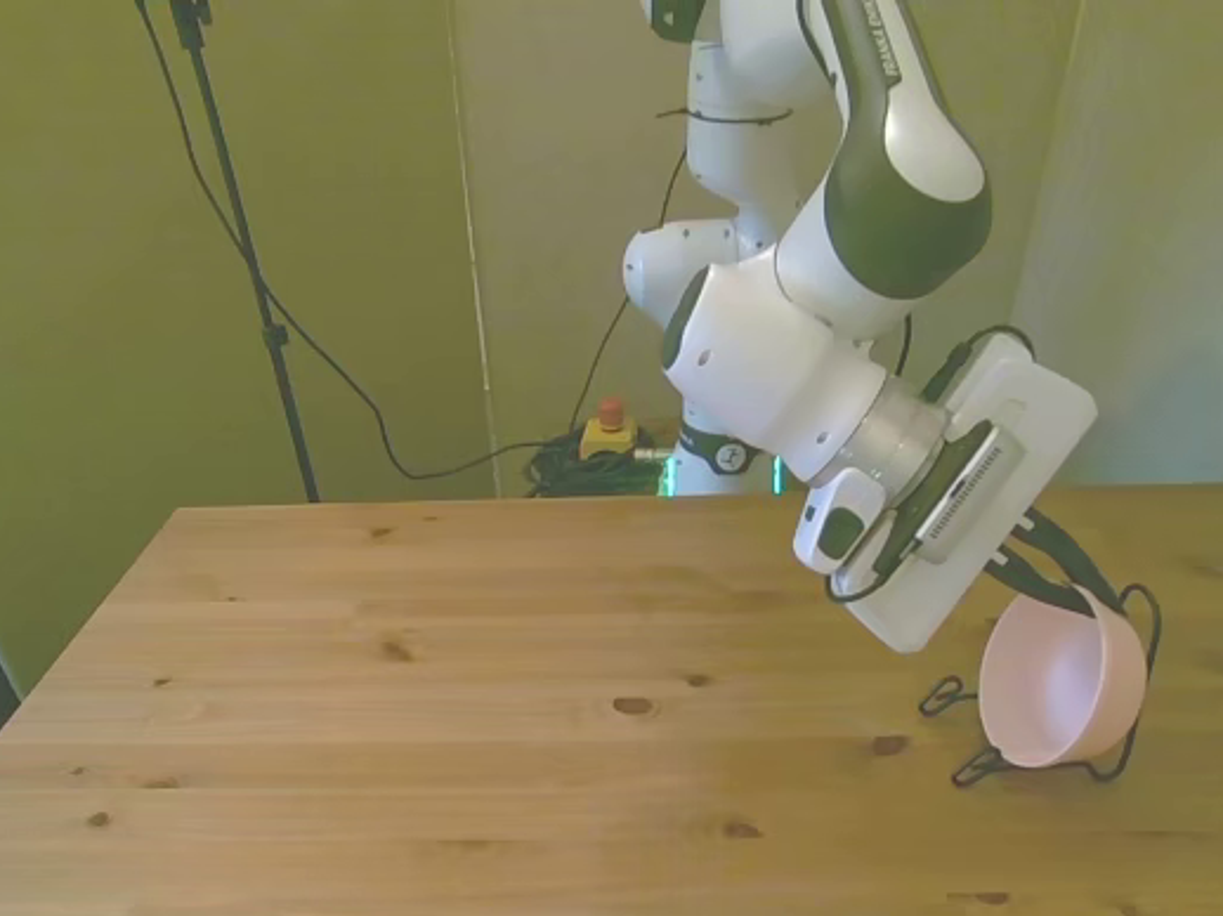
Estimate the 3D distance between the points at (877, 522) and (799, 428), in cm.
7.6
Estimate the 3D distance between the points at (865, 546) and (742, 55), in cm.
37.2
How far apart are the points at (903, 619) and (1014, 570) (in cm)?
7.7
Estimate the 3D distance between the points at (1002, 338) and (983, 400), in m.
0.04
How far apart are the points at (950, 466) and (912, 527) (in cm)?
4.4
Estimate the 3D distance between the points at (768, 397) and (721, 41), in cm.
32.6
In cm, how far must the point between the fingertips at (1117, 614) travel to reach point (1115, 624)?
1.3
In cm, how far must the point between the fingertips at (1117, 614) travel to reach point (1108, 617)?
1.5
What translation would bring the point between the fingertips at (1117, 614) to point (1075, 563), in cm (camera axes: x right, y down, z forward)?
-3.5, -3.3, -1.4
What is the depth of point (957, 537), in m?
0.59
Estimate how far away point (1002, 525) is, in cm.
58.4
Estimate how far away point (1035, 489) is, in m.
0.58
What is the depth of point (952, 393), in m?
0.59
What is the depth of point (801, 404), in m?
0.56
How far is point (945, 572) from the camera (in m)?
0.59
